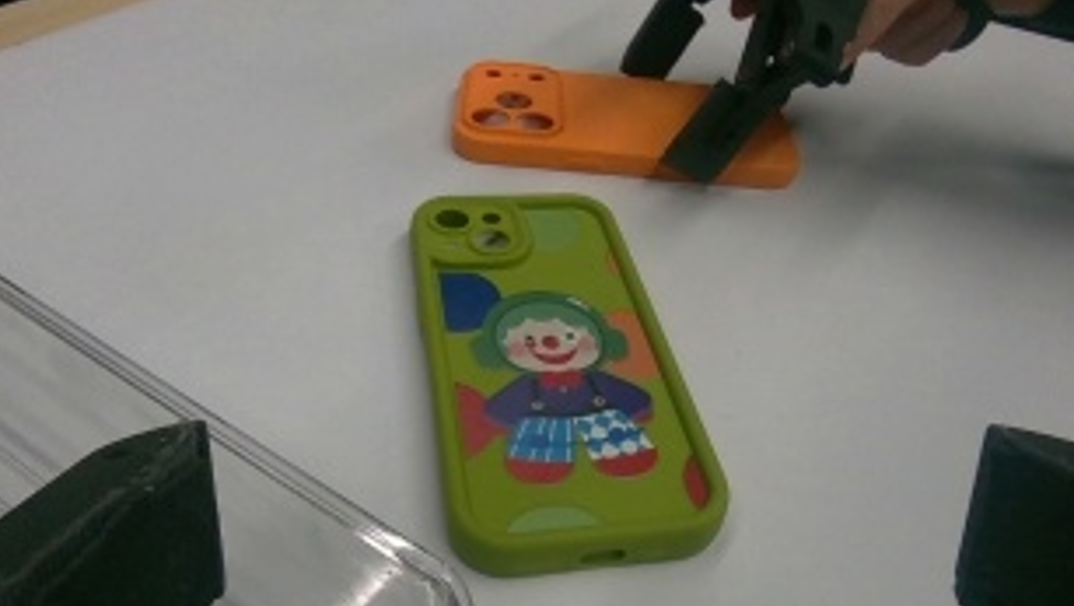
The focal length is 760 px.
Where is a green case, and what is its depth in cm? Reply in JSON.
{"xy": [585, 485], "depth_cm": 20.2}
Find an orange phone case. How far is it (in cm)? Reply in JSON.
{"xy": [543, 117], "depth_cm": 33.3}
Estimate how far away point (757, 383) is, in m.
0.251
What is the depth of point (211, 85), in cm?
34.9
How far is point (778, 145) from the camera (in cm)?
33.6
